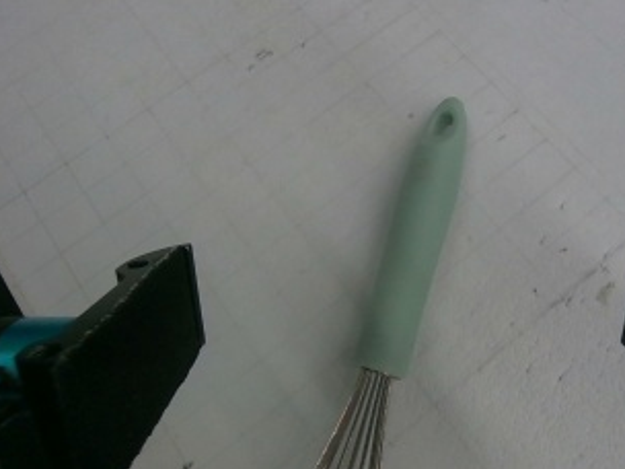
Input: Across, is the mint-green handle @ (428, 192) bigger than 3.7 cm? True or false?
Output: false
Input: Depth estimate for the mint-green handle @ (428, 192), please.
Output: approximately 7.1 in
